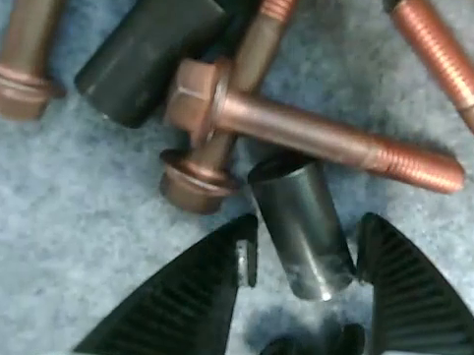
End to end, the dark sleeve located at (x=304, y=225) spans about 3.8 cm.
The true width of the dark sleeve located at (x=304, y=225) is 1.7 cm.
Seen from the camera, the dark sleeve located at (x=304, y=225) lies at a depth of 10.7 cm.
